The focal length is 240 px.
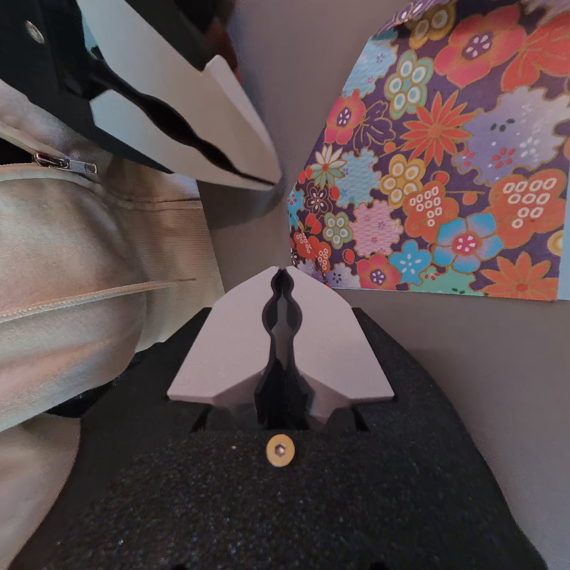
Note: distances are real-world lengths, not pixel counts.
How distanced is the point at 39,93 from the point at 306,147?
0.125 m

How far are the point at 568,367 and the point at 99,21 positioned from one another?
18.8 centimetres

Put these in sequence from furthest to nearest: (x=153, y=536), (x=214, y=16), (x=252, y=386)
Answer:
(x=214, y=16)
(x=252, y=386)
(x=153, y=536)

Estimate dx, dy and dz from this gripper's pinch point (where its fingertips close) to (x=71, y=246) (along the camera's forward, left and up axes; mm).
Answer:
(18, 144, 18)

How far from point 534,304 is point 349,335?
0.058 meters

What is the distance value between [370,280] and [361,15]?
0.107 metres

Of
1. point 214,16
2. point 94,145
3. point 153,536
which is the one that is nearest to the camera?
point 153,536

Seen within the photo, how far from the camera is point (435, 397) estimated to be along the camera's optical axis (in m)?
0.065

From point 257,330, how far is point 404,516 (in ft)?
0.192

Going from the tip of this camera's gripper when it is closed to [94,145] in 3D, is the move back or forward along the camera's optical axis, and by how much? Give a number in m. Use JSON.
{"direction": "forward", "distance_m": 0.037}

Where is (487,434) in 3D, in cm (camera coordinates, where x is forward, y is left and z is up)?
(9.0, -7.6, -5.6)

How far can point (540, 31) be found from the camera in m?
0.065

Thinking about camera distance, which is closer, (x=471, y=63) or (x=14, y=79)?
(x=471, y=63)

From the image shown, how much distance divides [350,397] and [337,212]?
0.085 metres

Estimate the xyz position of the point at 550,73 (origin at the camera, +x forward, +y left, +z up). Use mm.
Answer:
(65, -72, 58)

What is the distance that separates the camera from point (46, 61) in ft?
0.310

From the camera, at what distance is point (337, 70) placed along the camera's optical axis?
106mm

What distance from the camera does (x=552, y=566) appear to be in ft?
0.274

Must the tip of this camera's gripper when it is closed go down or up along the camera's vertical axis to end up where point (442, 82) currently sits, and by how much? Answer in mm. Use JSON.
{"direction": "up", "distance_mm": 61}

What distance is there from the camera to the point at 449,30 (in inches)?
3.06

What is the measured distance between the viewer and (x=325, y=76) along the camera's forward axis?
11.0 cm

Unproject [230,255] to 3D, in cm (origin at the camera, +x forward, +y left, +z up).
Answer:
(19.0, 4.3, 2.3)

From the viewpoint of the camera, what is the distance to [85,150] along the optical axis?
0.171 metres

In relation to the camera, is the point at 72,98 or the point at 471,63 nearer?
the point at 471,63

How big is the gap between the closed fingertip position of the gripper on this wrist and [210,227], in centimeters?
9.5

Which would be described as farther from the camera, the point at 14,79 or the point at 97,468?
the point at 14,79

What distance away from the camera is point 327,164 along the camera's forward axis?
0.381ft
